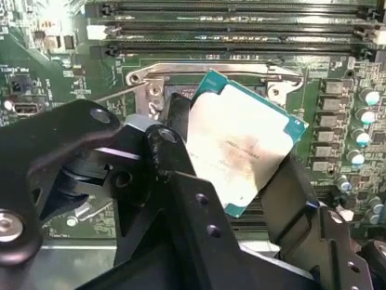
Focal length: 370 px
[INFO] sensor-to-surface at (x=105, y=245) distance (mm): 270
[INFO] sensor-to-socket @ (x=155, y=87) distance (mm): 218
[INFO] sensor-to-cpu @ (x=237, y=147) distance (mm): 144
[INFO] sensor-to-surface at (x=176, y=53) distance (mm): 212
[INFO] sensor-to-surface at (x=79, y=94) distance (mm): 226
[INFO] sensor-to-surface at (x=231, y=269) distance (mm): 70
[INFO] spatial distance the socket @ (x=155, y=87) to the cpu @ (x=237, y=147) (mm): 90
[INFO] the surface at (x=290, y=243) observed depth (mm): 122
